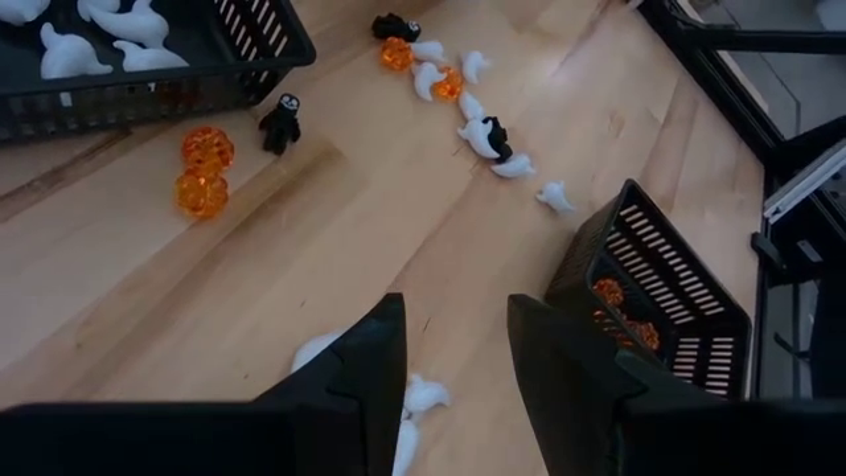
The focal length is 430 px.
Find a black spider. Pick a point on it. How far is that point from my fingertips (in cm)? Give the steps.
Where the fingertips would meet: at (466, 316), depth ≈ 11.0 cm
Black spider: at (280, 124), depth ≈ 22.9 cm
Forward = object depth − fingertip depth = 22.9 − 11.0 = 11.9 cm
Right of the fingertips ≈ -8.8 cm
Down from the fingertips ≈ -8.2 cm
Straight-line distance = √(forward² + right² + down²) = √(11.9² + (-8.8)² + (-8.2)²) = 16.9 cm
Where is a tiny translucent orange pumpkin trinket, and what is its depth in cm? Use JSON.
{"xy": [398, 57], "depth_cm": 29.7}
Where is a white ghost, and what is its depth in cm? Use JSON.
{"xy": [518, 167], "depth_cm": 31.9}
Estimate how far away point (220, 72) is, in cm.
17.7
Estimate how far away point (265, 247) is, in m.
0.212
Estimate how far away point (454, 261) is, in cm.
27.1
